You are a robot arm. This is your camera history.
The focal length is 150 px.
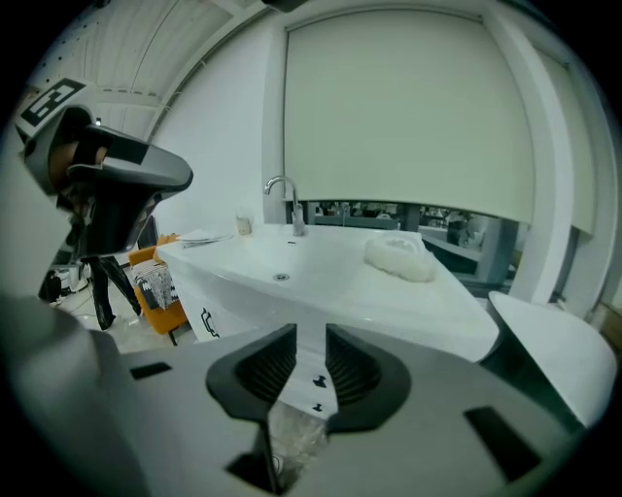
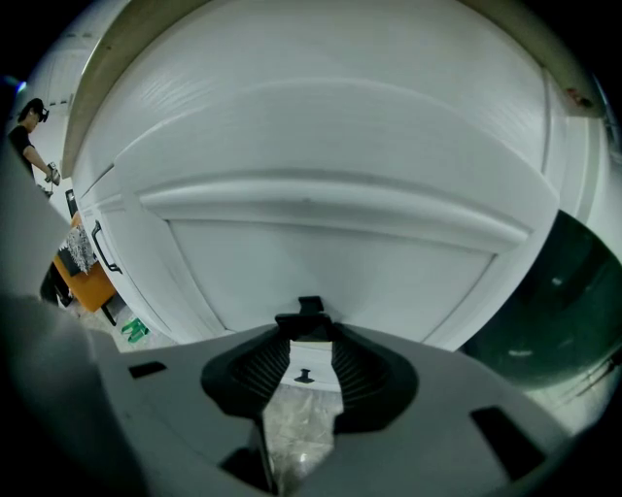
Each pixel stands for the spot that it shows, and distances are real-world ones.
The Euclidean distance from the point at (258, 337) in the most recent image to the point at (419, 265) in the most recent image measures 11.0 cm.
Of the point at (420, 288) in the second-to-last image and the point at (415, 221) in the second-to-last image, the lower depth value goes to the point at (420, 288) in the second-to-last image.
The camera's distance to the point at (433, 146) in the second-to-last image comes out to 47.6 cm.
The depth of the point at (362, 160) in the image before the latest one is 64.4 cm.
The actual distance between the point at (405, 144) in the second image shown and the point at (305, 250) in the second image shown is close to 7.4 cm.
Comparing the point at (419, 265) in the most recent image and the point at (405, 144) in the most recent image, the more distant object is the point at (419, 265) in the most recent image.
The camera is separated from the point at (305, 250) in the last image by 9.0 cm.
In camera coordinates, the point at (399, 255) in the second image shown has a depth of 8.1 cm.
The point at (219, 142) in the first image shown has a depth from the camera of 77.2 cm.
